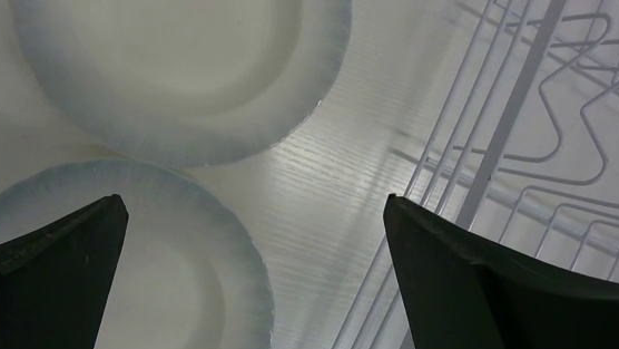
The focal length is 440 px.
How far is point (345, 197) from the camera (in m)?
0.29
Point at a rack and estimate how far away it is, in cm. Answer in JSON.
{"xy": [529, 180], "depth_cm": 30.9}
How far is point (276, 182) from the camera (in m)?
0.28
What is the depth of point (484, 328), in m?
0.08
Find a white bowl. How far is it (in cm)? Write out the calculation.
Pixel: (183, 11)
Edge pixels: (16, 25), (349, 25)
Apparent span = 349 − 16 = 333 px
Real span ≈ 18.0 cm
Distance = focal length × real span ÷ apparent span = 440 × 18.0 ÷ 333 = 23.8 cm
